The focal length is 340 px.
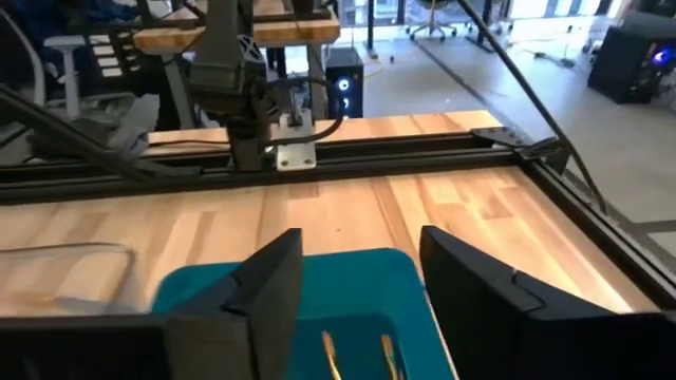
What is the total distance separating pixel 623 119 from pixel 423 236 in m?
3.151

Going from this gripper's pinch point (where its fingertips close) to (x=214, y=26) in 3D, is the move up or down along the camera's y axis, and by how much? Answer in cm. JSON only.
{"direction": "up", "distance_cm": 18.5}

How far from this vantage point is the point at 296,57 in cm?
264.4

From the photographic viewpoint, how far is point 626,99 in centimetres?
263.0

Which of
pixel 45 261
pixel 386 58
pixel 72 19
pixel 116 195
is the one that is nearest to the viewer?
pixel 45 261

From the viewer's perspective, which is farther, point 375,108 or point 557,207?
point 375,108

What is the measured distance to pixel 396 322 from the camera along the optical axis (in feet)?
0.918

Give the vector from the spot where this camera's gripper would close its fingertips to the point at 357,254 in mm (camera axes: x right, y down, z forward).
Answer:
(6, 33, 153)

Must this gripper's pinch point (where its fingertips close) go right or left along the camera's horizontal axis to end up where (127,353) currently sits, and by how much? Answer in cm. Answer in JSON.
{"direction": "left", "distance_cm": 3.2}

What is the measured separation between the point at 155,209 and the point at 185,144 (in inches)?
6.10

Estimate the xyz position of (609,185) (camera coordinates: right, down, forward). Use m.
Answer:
(1.485, -0.011, 1.846)

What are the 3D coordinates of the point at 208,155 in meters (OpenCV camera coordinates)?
(-0.178, -0.045, 0.483)

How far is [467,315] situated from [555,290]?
0.062 ft

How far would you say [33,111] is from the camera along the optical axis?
0.377 metres

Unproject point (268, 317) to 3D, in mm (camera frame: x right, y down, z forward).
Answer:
(-13, 26, 69)

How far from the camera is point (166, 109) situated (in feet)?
4.926

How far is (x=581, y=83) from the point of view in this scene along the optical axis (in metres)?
3.027

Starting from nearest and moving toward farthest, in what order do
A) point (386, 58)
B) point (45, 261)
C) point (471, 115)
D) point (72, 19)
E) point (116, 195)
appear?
point (45, 261) < point (116, 195) < point (471, 115) < point (72, 19) < point (386, 58)

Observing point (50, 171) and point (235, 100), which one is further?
point (50, 171)

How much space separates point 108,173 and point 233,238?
223 millimetres

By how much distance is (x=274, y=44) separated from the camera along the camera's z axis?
4.347 ft

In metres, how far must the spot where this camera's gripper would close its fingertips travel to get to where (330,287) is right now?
0.177

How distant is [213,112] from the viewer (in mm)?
393

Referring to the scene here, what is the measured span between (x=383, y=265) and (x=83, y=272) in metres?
0.300

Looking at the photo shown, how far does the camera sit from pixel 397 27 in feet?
14.484

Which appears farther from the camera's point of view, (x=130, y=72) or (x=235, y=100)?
(x=130, y=72)

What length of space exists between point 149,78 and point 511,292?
1.641 meters
